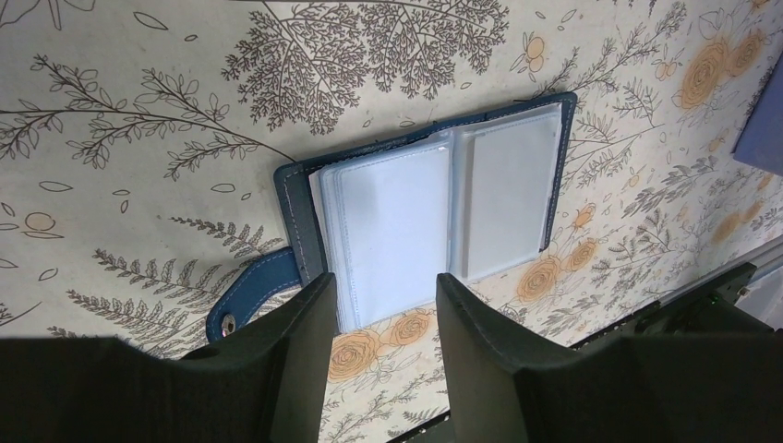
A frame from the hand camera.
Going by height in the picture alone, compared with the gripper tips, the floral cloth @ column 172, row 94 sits higher.
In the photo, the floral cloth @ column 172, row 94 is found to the left of the gripper.
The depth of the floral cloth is 5.2 in.
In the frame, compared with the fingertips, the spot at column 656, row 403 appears lower.
